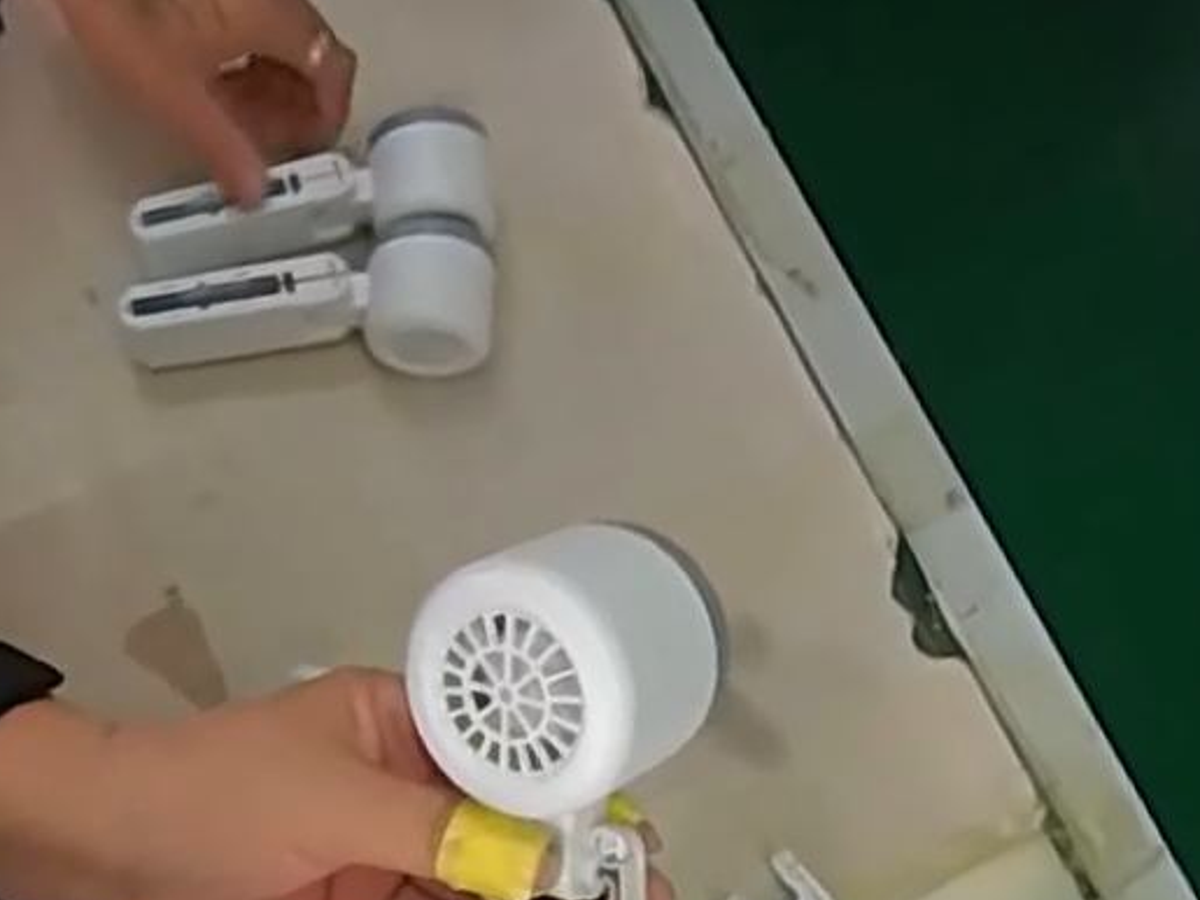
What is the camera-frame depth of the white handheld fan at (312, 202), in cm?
71.9
